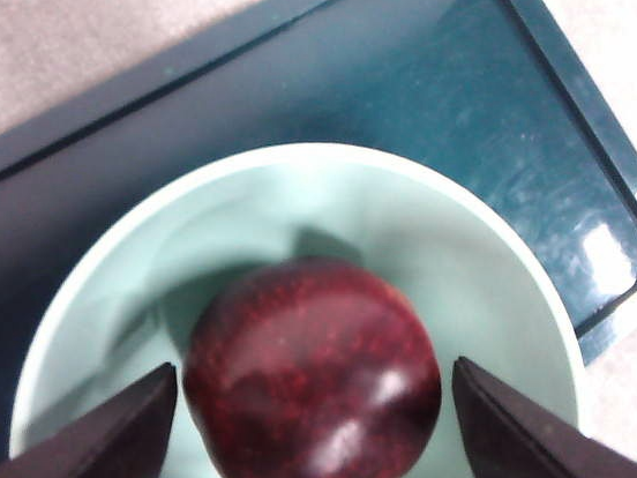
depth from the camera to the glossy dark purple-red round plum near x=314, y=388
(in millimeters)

About 104 mm.

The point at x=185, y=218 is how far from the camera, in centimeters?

I'd estimate 12.5 cm.

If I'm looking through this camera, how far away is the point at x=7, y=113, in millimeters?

Close to 161 mm.

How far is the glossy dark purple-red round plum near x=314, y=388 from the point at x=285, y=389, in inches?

~0.2 in

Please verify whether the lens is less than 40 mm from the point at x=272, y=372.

No.

